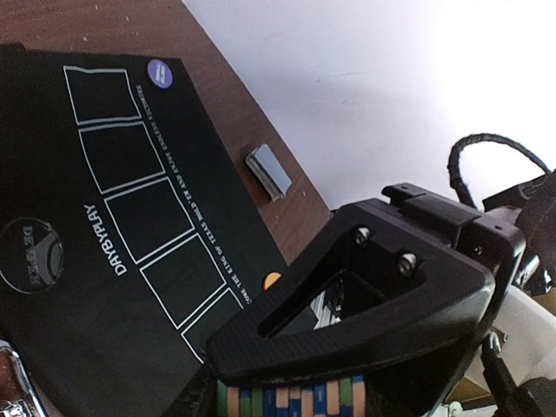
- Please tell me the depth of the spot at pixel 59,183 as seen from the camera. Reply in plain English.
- Its depth is about 208 millimetres.
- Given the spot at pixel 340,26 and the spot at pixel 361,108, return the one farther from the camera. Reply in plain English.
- The more distant is the spot at pixel 361,108.
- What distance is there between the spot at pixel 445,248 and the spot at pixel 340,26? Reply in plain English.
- approx 612 millimetres
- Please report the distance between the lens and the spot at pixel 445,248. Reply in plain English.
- Depth: 80 millimetres.
